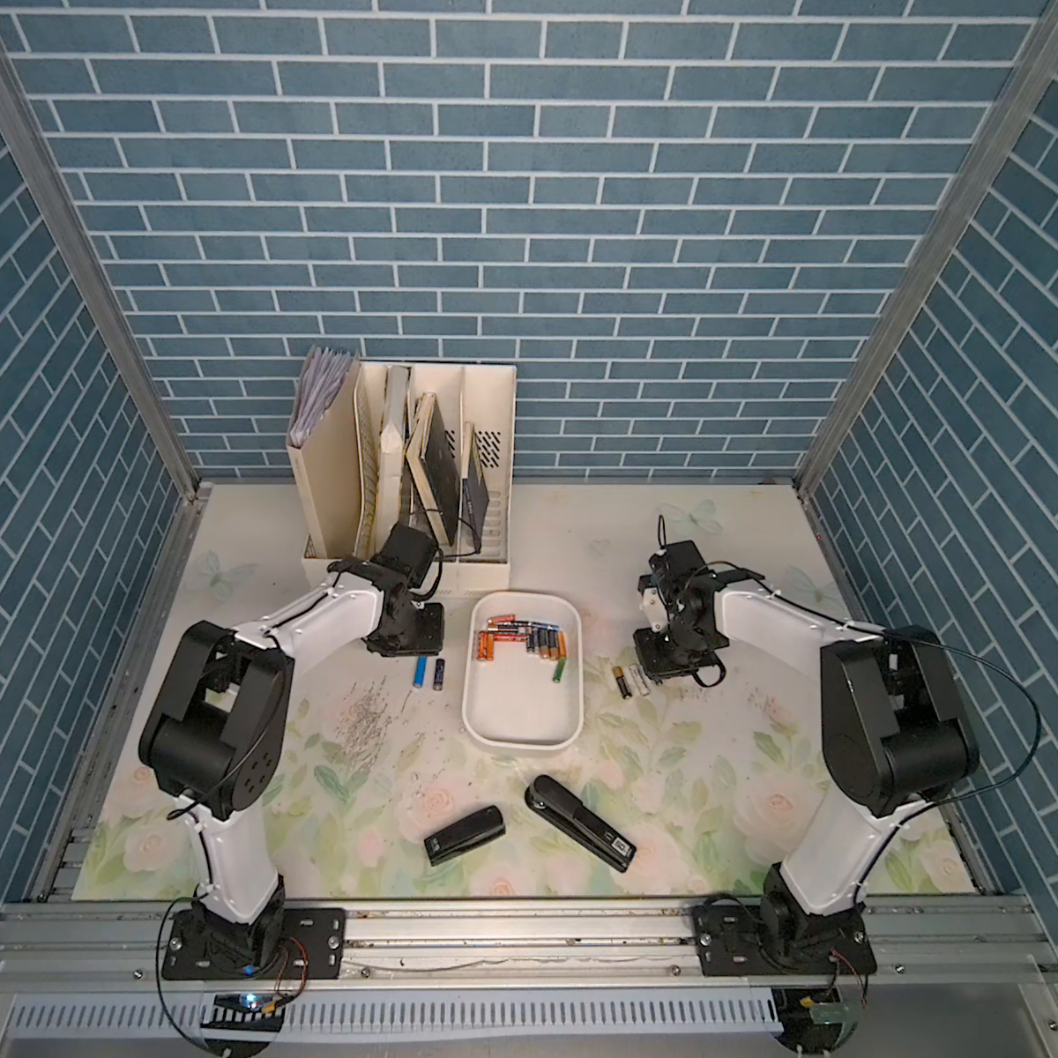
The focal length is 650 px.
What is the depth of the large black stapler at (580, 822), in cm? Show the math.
Opposite edges: (526, 784), (635, 860)
Real span ≈ 15.7 cm
Span in the image = √((635 - 526)² + (860 - 784)²) = 133 px
Depth = focal length × real span / span in the image = 650 × 15.7 / 133 = 76.7 cm
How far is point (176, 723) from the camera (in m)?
0.50
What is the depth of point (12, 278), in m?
0.81
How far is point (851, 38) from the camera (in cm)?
74.1
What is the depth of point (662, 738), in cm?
91.9
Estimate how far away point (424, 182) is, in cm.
85.7
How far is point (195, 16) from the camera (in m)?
0.72
